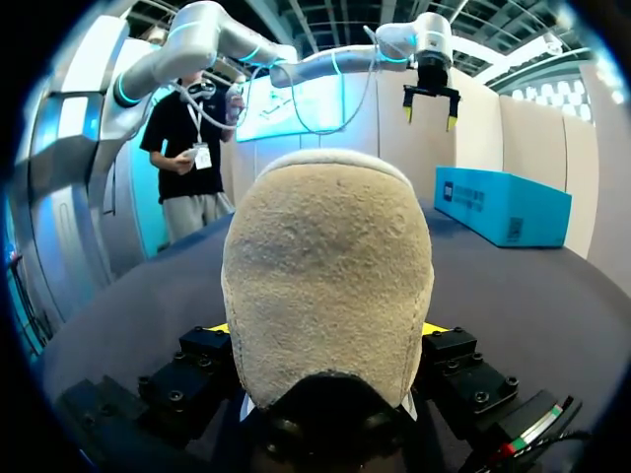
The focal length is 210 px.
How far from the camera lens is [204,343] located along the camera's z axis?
68 mm

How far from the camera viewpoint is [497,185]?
290mm

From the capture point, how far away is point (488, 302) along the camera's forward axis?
165 millimetres

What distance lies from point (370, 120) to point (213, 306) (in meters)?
1.956

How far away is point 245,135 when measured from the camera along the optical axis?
5.424 ft

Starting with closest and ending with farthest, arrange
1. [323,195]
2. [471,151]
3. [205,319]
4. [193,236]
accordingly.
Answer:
[323,195]
[205,319]
[193,236]
[471,151]

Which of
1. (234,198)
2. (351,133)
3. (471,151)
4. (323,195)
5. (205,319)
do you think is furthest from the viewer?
(234,198)

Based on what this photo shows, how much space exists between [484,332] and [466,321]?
2.1cm

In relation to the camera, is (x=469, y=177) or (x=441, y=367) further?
(x=469, y=177)

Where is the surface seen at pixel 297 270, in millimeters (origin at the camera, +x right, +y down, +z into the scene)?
(-9, 7, 55)

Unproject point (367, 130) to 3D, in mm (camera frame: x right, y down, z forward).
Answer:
(351, -1034, 1694)

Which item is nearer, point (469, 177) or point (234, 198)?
point (469, 177)

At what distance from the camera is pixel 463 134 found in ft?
4.100

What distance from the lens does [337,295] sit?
0.054m

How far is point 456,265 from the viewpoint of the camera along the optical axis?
24.6 cm

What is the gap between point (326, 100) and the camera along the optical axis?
4.565ft

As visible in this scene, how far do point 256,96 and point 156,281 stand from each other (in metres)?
1.956

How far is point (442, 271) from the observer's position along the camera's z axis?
0.772ft

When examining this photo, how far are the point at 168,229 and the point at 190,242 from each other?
0.628 m

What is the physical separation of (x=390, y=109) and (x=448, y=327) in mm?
1933

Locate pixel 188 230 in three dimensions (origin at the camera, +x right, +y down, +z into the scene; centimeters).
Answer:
(-64.3, -5.7, 79.2)

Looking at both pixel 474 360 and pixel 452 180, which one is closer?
pixel 474 360

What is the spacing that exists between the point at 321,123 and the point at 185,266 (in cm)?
157.6
